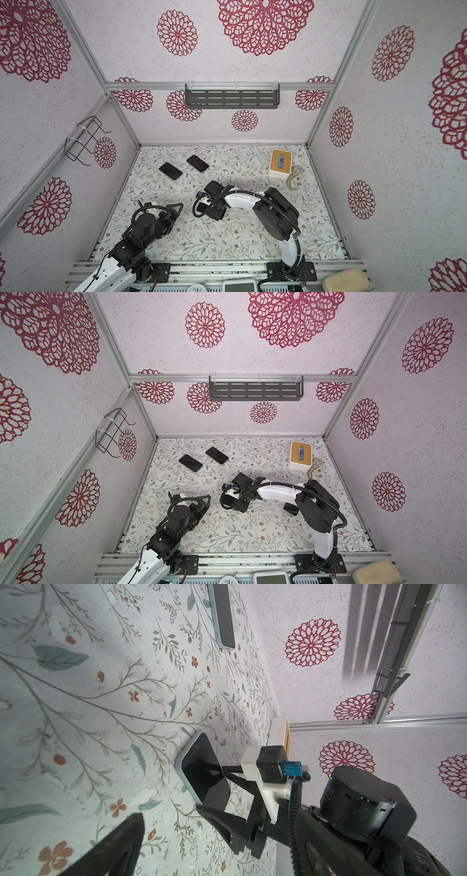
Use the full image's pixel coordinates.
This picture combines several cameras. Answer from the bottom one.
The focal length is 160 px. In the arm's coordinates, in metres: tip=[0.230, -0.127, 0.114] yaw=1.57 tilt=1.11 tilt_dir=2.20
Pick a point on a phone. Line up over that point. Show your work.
Phone: at (202, 771)
Spot straight below the gripper: (113, 794)
Offset right in the image ~ 0.124 m
Offset up in the image ~ 0.005 m
Image right, in the arm's axes = (cos(yaw), sin(yaw)) = (cos(1.57), sin(1.57)) = (0.001, 1.000)
Image up, in the arm's axes = (-sin(yaw), cos(yaw)) = (-1.000, 0.001)
Move = offset right * image right + offset up * image up = 0.124 * (0.001, 1.000) + 0.005 * (-1.000, 0.001) = (-0.005, 0.124) m
Target = tip + move = (0.230, -0.127) + (-0.005, 0.124) = (0.225, -0.003) m
Distance to move = sqrt((-0.005)**2 + 0.124**2) = 0.124 m
Already lined up (within 0.02 m)? 0.124 >= 0.02, so no
